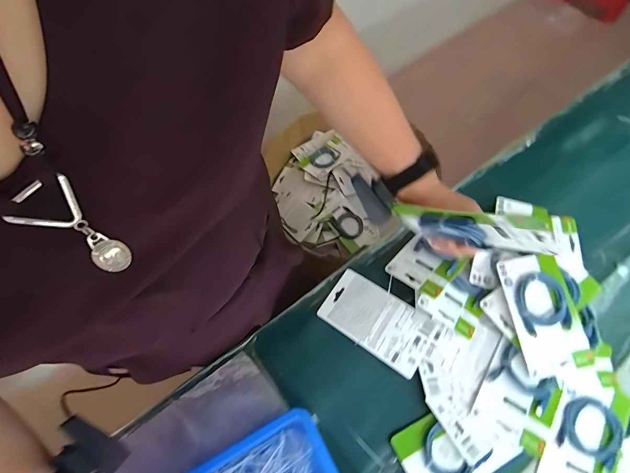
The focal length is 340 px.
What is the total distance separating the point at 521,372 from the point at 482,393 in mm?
68

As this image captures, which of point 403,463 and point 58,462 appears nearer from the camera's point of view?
point 58,462

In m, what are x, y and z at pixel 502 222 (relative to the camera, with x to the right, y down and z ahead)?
(0.195, -0.014, 0.354)

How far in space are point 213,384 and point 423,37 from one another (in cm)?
231.6

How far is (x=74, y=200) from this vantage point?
174 millimetres

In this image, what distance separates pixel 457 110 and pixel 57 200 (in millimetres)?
2488

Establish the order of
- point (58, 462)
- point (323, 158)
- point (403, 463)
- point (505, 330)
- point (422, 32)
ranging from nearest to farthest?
point (58, 462) → point (403, 463) → point (505, 330) → point (323, 158) → point (422, 32)

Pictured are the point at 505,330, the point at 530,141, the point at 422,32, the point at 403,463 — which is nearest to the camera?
the point at 403,463

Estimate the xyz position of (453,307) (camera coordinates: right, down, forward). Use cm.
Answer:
(22.7, 11.7, 55.6)

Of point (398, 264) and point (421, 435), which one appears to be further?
point (398, 264)

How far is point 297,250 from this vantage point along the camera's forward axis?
442mm

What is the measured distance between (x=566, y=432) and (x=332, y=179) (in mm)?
774

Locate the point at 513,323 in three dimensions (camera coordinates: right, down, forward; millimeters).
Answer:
(311, 136, 532)

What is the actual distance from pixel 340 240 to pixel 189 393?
575 millimetres

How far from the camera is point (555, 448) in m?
0.49

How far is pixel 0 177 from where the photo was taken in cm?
15.0

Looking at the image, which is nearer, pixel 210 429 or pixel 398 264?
pixel 210 429

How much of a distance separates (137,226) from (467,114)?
7.986 feet

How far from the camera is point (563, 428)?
497 millimetres

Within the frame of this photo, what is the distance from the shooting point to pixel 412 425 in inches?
20.12

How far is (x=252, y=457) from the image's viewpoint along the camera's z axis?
1.600 feet

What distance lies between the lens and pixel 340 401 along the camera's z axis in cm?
53.9

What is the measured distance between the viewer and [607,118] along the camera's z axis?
0.76 metres
